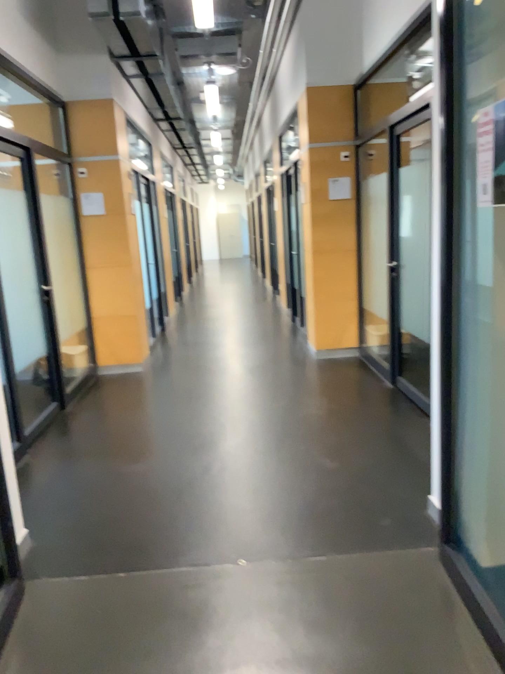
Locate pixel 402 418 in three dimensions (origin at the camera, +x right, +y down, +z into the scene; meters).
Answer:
(1.05, 0.59, 4.00)

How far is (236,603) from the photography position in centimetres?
215

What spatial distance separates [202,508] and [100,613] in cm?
82

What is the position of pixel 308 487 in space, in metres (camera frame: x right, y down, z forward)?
(0.29, 0.81, 3.03)

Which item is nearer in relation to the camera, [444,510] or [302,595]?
[302,595]

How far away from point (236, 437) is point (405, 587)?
1806 mm

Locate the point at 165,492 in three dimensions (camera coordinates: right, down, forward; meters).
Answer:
(-0.48, 0.85, 3.06)

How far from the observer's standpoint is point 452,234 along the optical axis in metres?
2.12

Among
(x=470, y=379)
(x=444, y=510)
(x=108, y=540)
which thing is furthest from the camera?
(x=108, y=540)

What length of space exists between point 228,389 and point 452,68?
3407 millimetres

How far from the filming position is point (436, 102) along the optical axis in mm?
2180

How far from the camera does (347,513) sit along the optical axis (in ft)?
8.98

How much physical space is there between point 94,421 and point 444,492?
2791 millimetres

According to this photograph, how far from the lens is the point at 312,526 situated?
2.64 metres

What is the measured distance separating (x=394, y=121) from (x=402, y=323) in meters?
1.49

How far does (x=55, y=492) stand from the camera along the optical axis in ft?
10.3

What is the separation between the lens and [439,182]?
7.19ft

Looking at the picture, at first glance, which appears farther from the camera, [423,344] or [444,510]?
[423,344]

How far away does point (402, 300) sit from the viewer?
4.38 meters

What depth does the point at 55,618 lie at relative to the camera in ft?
6.96

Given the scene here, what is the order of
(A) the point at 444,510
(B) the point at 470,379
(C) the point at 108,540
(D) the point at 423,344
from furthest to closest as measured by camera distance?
1. (D) the point at 423,344
2. (C) the point at 108,540
3. (A) the point at 444,510
4. (B) the point at 470,379

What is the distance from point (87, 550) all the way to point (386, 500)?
1459 millimetres

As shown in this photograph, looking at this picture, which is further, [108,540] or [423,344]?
[423,344]
